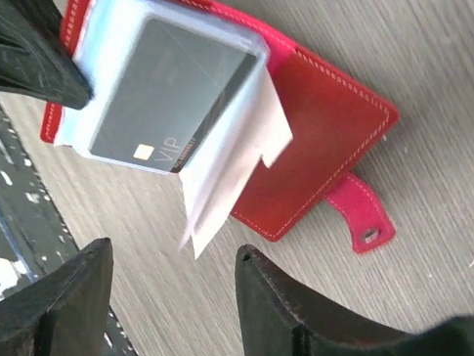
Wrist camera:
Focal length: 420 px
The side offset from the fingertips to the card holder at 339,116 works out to 3.0 inches to the right.
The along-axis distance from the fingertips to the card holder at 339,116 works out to 2.9 inches.
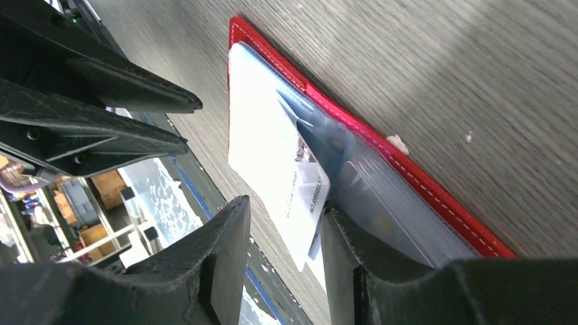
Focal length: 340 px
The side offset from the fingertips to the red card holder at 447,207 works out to 2.1 inches to the right.
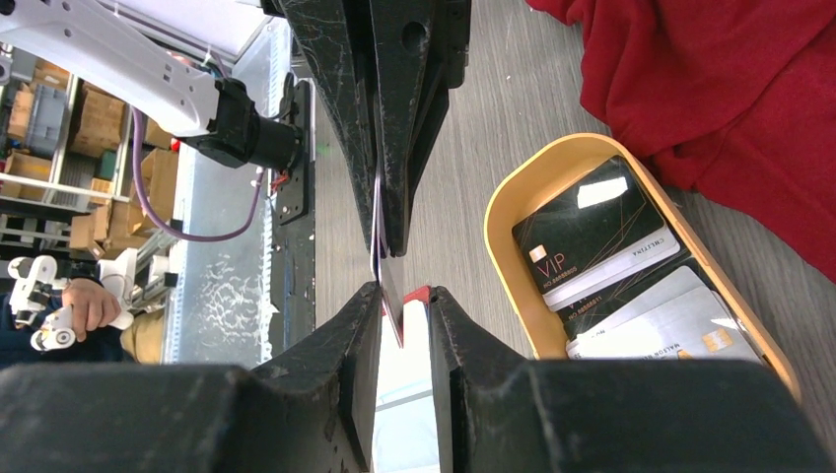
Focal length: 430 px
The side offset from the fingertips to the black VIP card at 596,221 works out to 4.6 inches to the right.
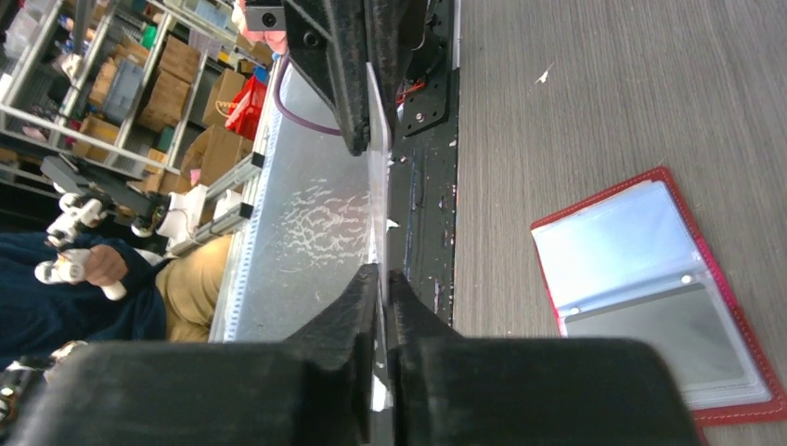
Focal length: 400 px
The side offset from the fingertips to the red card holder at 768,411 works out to 7.7 inches to the right.
